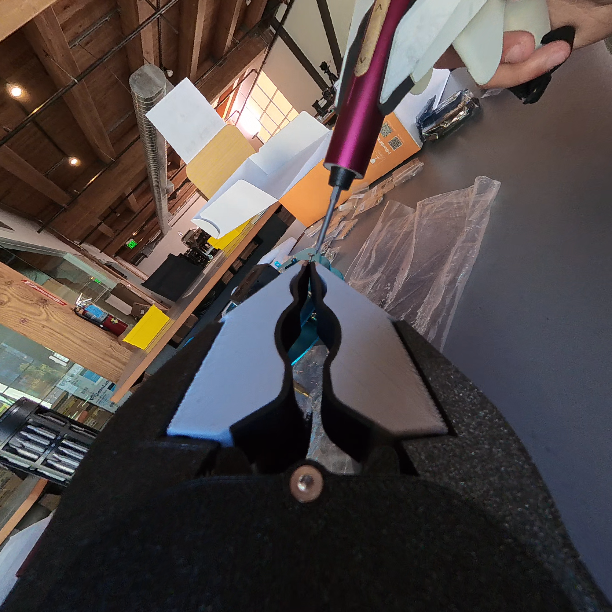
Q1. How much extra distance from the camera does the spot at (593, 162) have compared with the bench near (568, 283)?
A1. approximately 34 mm

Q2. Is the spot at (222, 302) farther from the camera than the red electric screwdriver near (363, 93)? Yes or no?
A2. yes

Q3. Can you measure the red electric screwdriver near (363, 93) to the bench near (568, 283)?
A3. approximately 144 mm

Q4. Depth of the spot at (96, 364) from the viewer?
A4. approximately 2321 mm

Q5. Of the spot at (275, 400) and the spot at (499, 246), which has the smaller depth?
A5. the spot at (275, 400)

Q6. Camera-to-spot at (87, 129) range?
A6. approximately 4659 mm

